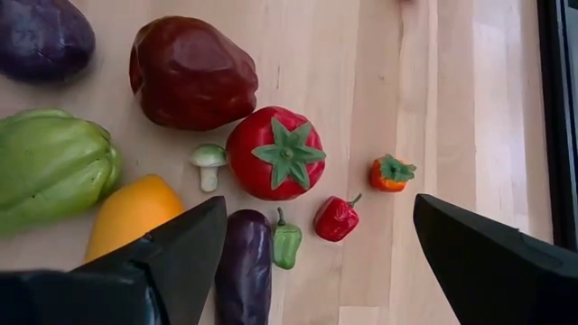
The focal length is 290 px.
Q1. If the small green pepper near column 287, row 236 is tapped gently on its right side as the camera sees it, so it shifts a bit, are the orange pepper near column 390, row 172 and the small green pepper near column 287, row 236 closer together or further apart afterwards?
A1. Further apart.

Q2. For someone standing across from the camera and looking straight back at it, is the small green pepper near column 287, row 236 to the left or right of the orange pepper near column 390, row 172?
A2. Right.

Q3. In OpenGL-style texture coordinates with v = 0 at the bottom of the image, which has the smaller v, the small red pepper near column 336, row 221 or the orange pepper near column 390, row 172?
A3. The small red pepper.

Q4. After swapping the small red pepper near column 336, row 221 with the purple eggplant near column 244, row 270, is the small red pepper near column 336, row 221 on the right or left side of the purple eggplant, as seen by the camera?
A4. Left.

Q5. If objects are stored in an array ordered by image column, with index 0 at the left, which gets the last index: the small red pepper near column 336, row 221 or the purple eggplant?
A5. The small red pepper.

